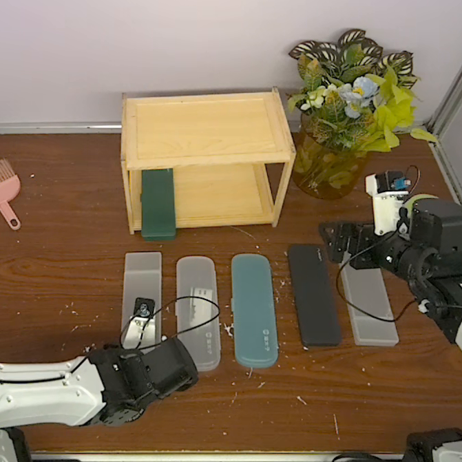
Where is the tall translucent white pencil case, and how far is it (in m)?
(373, 315), 0.702 m
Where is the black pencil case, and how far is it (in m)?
(319, 309), 0.925 m
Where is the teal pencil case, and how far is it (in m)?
(257, 339), 0.880 m
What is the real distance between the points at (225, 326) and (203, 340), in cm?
5.7
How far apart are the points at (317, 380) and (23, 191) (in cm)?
71.4
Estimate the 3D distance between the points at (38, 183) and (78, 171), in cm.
11.1
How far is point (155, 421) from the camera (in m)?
0.81
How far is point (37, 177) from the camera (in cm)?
114.8
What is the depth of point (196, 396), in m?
0.84
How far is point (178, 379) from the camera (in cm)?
66.8
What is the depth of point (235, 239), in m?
1.03
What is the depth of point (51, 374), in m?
0.55
